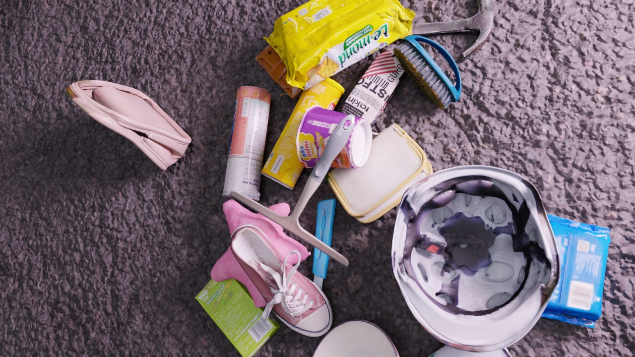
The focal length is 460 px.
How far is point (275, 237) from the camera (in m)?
0.80
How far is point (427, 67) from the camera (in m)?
0.77
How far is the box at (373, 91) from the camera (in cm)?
82.2
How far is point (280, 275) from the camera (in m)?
0.72
